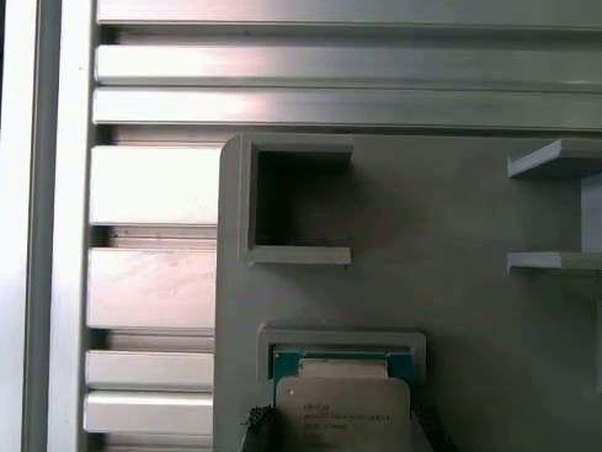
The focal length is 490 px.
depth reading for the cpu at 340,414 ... 0.154 m
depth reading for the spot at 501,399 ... 0.176 m
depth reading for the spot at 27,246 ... 0.192 m
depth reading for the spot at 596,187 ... 0.168 m
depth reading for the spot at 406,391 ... 0.155 m
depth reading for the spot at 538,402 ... 0.175 m
